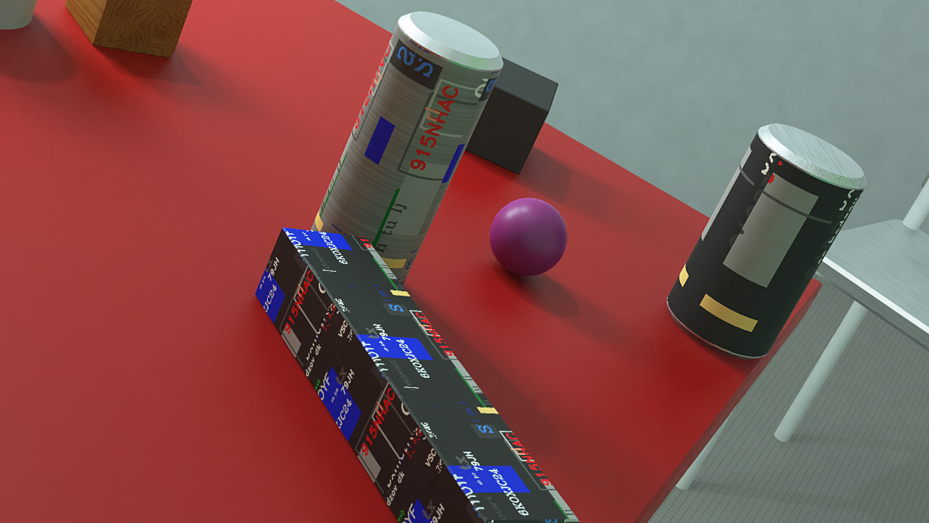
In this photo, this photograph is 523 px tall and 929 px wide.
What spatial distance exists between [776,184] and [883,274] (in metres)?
1.55

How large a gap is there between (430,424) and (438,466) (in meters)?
0.02

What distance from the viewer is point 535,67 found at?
3346mm

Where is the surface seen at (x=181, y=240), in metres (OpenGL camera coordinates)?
(-0.133, 0.010, -0.715)

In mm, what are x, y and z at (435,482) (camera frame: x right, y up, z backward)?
(-11, -84, -573)

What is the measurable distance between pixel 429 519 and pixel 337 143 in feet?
1.20

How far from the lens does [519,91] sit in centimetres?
96.2

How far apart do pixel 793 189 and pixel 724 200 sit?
0.05 metres

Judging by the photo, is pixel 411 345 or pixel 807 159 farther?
pixel 807 159

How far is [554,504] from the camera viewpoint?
1.887ft

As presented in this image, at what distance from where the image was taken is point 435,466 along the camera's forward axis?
574 millimetres

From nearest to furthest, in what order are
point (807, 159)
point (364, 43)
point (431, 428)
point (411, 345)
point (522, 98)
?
point (431, 428) → point (411, 345) → point (807, 159) → point (522, 98) → point (364, 43)

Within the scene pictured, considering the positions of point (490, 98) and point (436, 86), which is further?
point (490, 98)

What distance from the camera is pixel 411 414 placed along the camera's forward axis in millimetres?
590

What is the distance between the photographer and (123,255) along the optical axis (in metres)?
0.68

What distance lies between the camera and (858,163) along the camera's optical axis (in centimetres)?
351.6

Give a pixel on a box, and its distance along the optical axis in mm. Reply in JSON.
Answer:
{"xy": [512, 117], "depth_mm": 957}

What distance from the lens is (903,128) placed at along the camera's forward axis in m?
3.48
